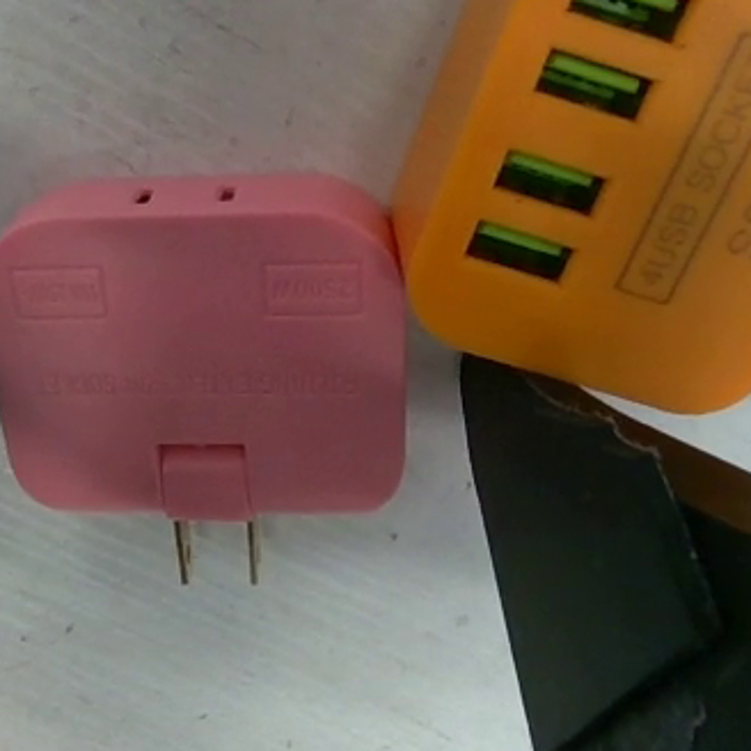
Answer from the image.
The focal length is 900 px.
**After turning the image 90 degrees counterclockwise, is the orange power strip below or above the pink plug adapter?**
Above.

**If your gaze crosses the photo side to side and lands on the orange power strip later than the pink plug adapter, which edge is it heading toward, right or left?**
Right.

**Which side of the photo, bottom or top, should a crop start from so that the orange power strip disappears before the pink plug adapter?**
Top.

